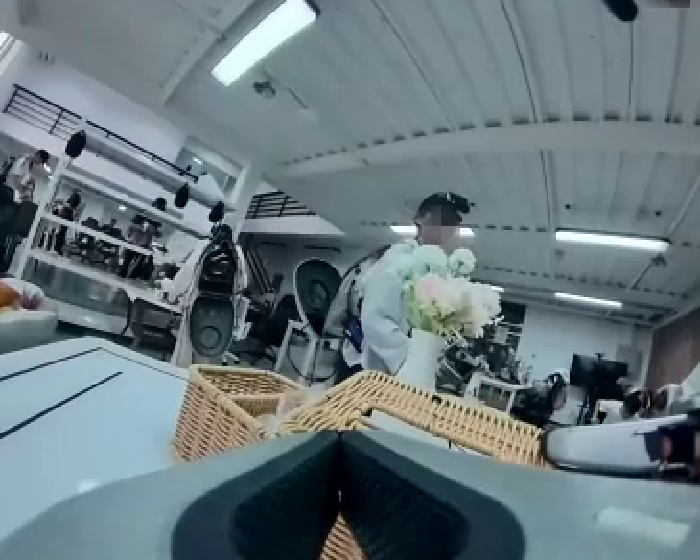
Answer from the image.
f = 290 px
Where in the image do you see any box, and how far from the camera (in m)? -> [424, 420], 0.22 meters
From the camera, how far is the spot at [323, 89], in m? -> approx. 2.44 meters
